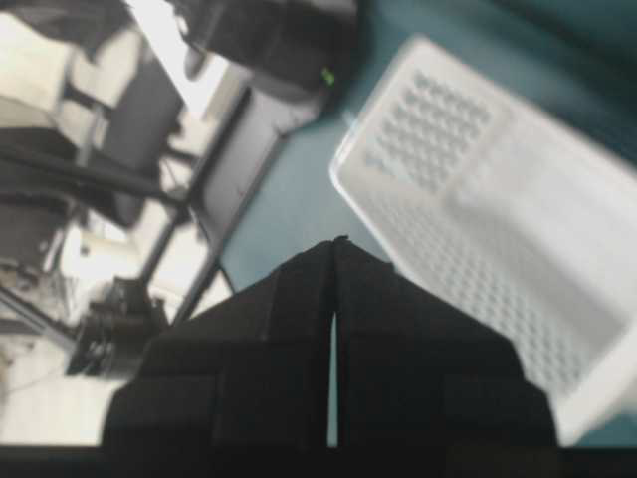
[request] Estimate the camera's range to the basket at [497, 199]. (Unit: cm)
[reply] That's 50.8 cm.
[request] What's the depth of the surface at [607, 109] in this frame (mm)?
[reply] Estimated at 441 mm.
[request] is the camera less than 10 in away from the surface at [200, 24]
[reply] no
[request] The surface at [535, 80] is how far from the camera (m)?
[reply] Looks like 0.492 m.
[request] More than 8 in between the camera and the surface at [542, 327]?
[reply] yes
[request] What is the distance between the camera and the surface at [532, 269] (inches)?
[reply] Roughly 18.9 in from the viewpoint.
